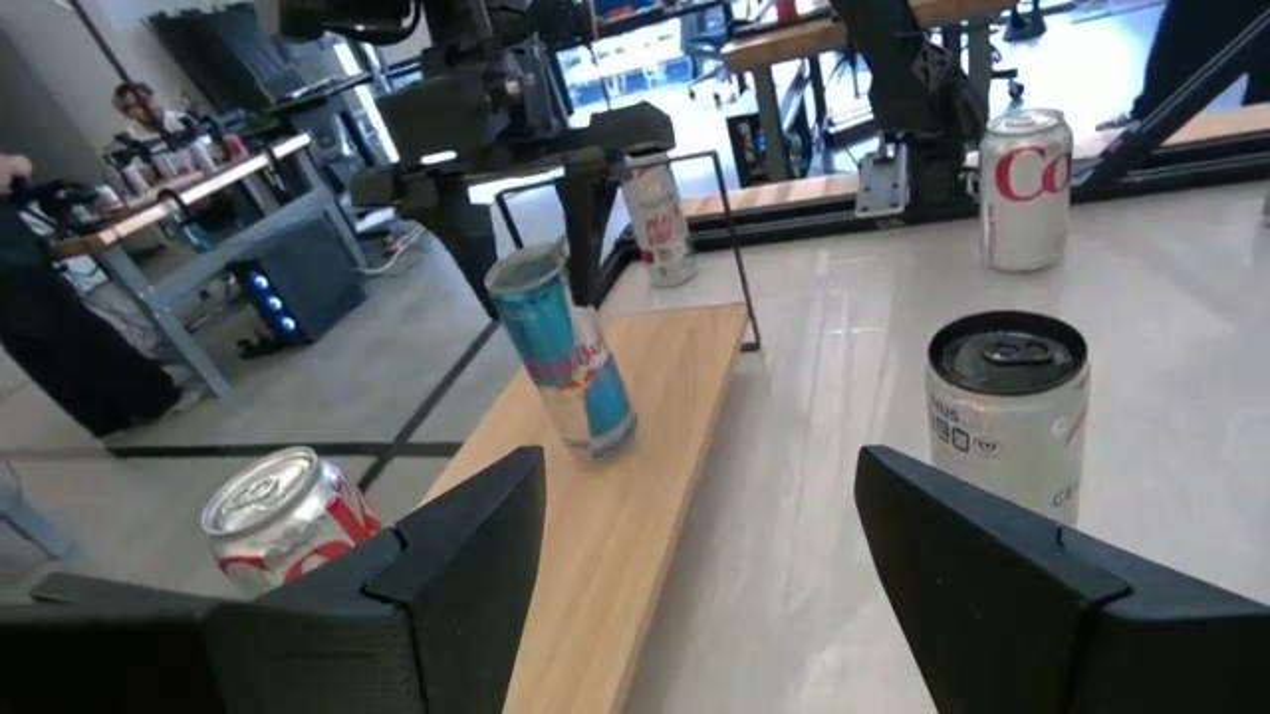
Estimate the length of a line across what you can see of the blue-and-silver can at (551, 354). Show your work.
Real size ≈ 5.1 cm
Opposite edges: (524, 366), (601, 334)
Apparent size = sqrt((601 - 524)^2 + (366 - 334)^2) = 83 px
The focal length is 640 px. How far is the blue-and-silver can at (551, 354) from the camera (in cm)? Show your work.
Distance from the camera = focal length * real size / apparent size = 640 * 5.1 / 83 = 39.3 cm
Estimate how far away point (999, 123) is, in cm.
50.3
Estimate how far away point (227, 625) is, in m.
0.037
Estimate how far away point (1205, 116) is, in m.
0.623
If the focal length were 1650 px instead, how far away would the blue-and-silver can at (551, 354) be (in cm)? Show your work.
Distance from the camera = focal length * real size / apparent size = 1650 * 5.1 / 83 = 101.4 cm
